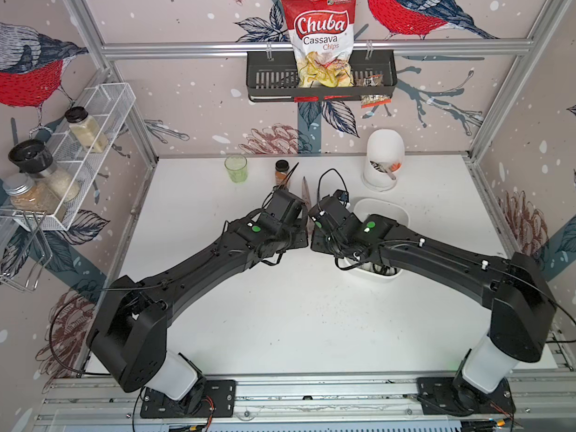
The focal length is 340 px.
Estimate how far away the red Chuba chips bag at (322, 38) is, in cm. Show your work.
True size: about 15.6 cm
Opposite edges: (291, 38), (353, 38)
Size in the image = 353 - 291 = 62 px
Distance from the camera = focal length * true size / size in the image = 340 * 15.6 / 62 = 85.5 cm
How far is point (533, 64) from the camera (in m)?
0.967
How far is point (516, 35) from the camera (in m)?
0.946
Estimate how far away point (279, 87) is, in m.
1.072
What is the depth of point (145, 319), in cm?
42.2
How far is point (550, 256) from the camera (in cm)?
92.2
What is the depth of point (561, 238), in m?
0.878
